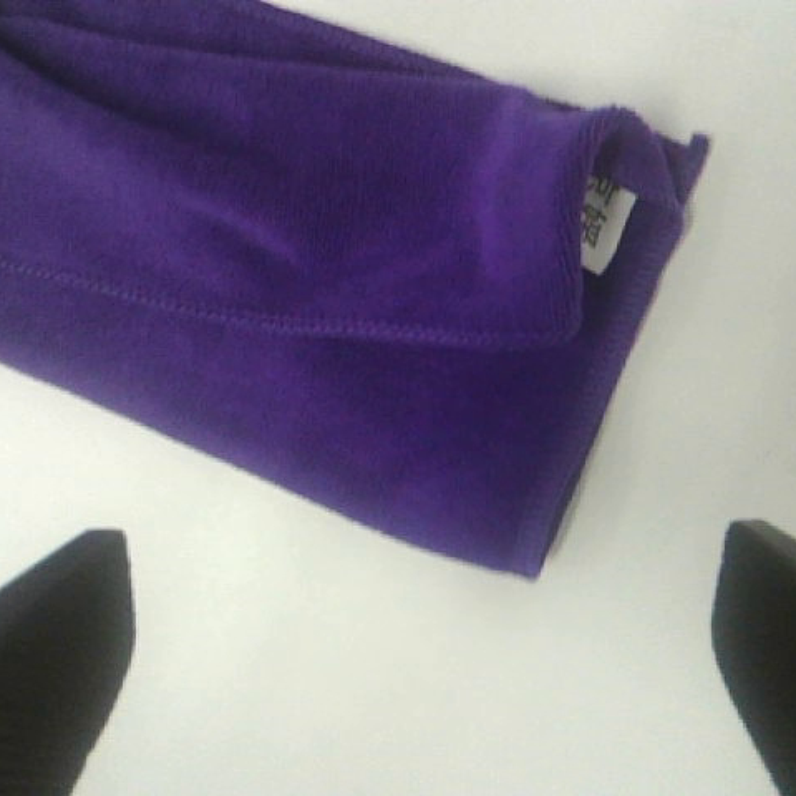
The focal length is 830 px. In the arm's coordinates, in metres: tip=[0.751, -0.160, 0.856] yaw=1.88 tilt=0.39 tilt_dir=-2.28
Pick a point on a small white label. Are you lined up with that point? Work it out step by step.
Small white label: at (606, 224)
Where the gripper would land: (492, 469)
Offset right in the picture ≈ 0.029 m
Offset up in the picture ≈ 0.065 m
Picture right, in the arm's axes = (cos(yaw), sin(yaw)) = (cos(1.88), sin(1.88)) = (-0.304, 0.953)
Picture up, in the arm's axes = (-sin(yaw), cos(yaw)) = (-0.953, -0.304)
Move = offset right · picture right + offset up · picture up = 0.029 · (-0.304, 0.953) + 0.065 · (-0.953, -0.304) = (-0.071, 0.008) m
New position = tip + move = (0.751, -0.160) + (-0.071, 0.008) = (0.680, -0.152) m
Distance to move = √((-0.071)² + 0.008²) = 0.071 m
Lined up (within 0.02 m)? 0.071 ≥ 0.02, so no
